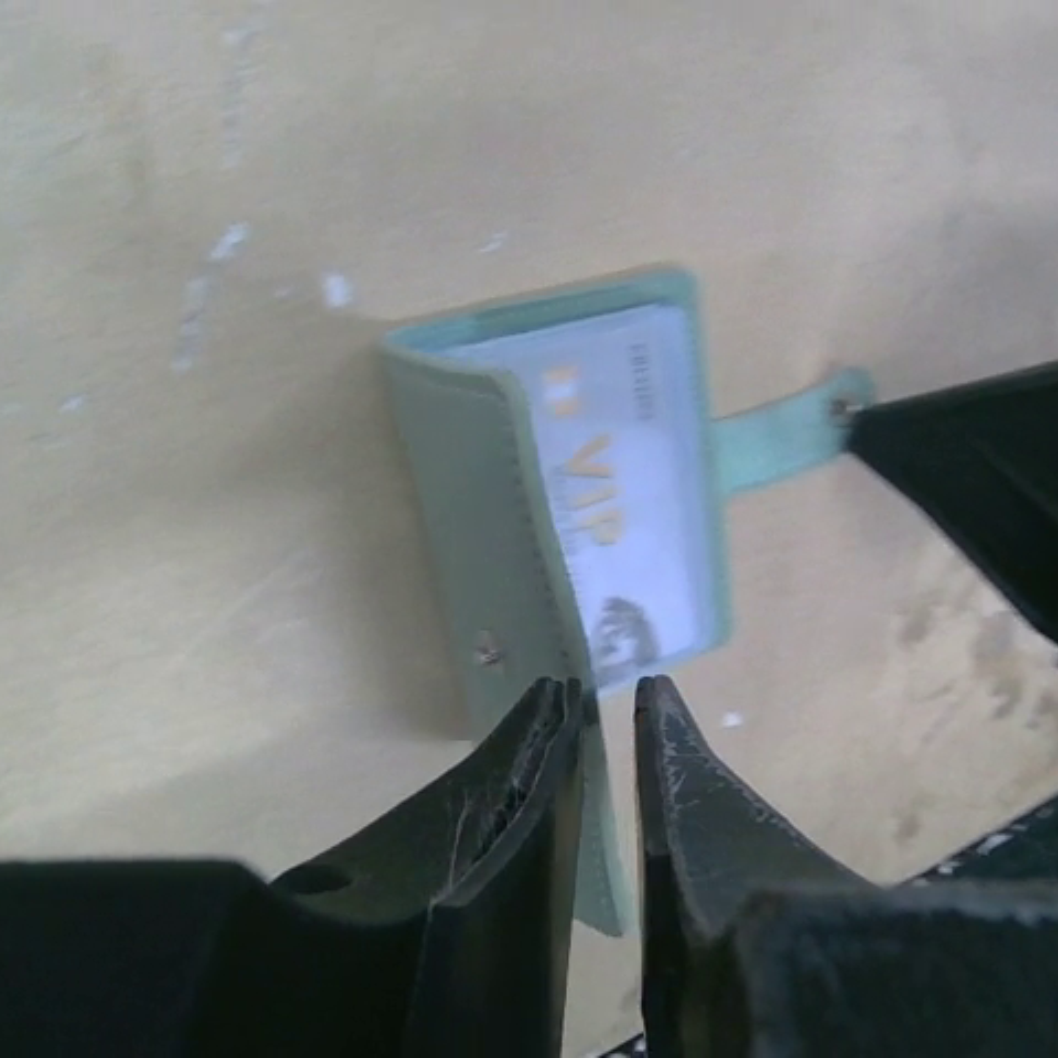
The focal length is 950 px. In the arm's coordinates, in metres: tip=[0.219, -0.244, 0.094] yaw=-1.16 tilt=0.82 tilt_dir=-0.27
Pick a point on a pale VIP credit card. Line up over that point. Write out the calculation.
Pale VIP credit card: pixel (607, 369)
Spot straight below the gripper: (483, 620)
Offset right in the picture ~ 0.043 m
Offset up in the picture ~ 0.047 m
Picture right, in the arm's axes = (cos(yaw), sin(yaw)) = (cos(-1.16), sin(-1.16)) = (0.399, -0.917)
Picture up, in the arm's axes = (-sin(yaw), cos(yaw)) = (0.917, 0.399)
Move = offset right * picture right + offset up * picture up = 0.043 * (0.399, -0.917) + 0.047 * (0.917, 0.399) = (0.060, -0.021) m
Goal = tip + move = (0.219, -0.244) + (0.060, -0.021) = (0.279, -0.265) m
Length of the move = sqrt(0.060**2 + (-0.021)**2) = 0.064 m
Lined up already (within 0.02 m)? 0.064 >= 0.02, so no
